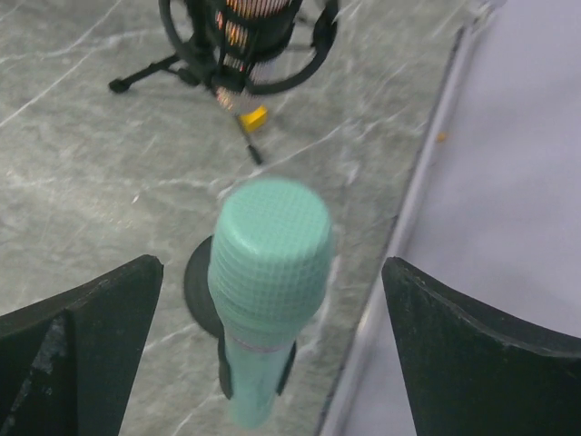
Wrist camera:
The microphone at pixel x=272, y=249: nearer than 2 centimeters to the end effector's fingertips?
No.
